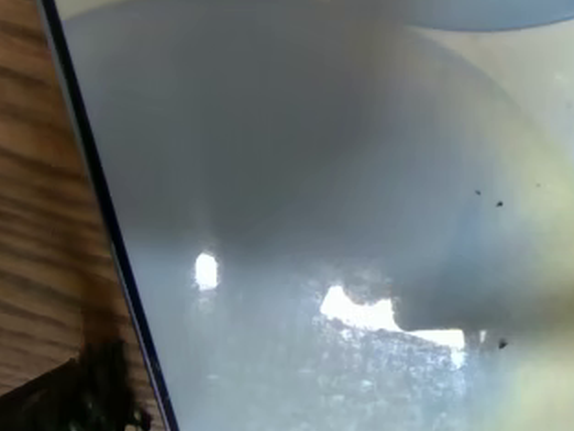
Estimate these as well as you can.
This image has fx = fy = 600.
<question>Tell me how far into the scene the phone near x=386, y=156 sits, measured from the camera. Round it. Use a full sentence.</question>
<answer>The phone near x=386, y=156 lies at roughly 3 in from the camera.</answer>
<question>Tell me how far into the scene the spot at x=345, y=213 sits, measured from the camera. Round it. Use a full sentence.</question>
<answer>The spot at x=345, y=213 lies at roughly 3 in from the camera.</answer>
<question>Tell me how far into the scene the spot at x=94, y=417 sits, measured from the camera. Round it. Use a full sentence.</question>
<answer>The spot at x=94, y=417 lies at roughly 4 in from the camera.</answer>
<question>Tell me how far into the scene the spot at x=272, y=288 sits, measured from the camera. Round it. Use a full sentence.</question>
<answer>The spot at x=272, y=288 lies at roughly 3 in from the camera.</answer>
